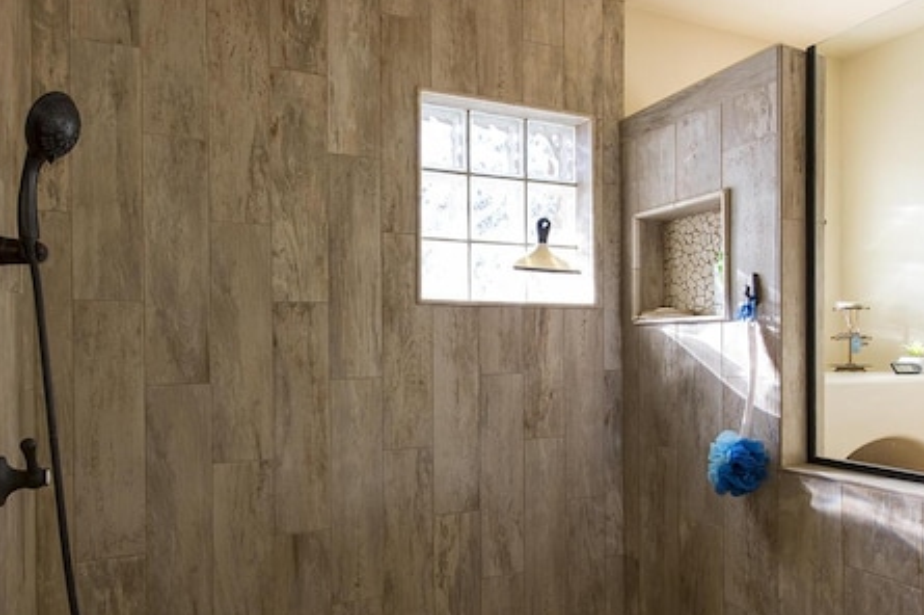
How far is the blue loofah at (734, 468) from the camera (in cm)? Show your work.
Edges: (734, 431), (734, 497)
Actual span ≈ 20.9 cm
Span in the image = 497 - 431 = 66 px
Focal length ≈ 610 px
Depth = focal length × actual span / span in the image = 610 × 20.9 / 66 = 193.2 cm
